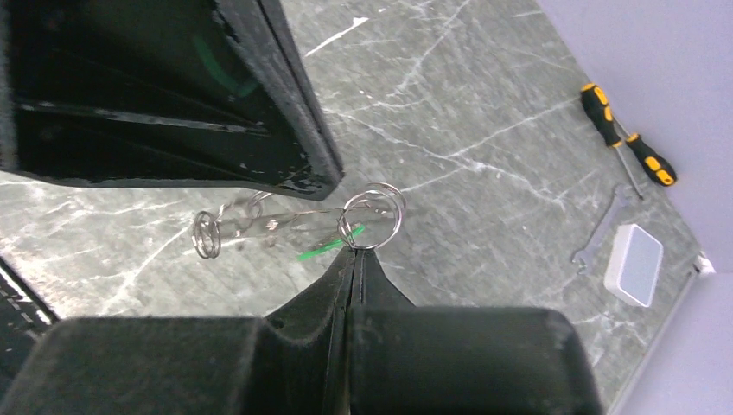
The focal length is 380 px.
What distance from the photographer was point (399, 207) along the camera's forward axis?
43.1cm

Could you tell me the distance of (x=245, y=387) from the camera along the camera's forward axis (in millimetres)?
32

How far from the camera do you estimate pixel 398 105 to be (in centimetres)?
45.4

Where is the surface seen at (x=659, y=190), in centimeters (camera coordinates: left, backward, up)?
(-46.5, -60.2, 2.5)

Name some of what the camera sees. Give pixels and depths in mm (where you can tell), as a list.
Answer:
- thin green strip (329, 245): 398 mm
- keyring (372, 215)

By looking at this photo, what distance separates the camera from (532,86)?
21.15 inches

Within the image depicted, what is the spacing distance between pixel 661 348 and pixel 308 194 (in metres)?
0.663

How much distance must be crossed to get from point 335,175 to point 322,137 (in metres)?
0.015

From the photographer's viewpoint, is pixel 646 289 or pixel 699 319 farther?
pixel 699 319

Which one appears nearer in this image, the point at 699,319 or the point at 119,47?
the point at 119,47

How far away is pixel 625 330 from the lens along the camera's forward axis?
530mm

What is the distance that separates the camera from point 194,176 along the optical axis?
10.3 centimetres

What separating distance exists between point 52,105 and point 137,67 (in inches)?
0.67

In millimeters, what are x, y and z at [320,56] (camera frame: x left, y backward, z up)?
(61, -428, 171)

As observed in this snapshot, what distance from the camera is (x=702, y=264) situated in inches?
24.63

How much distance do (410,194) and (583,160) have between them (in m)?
0.296

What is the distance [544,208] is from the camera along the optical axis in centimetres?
51.2

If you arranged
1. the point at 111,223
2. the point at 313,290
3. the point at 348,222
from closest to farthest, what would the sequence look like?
the point at 313,290
the point at 111,223
the point at 348,222
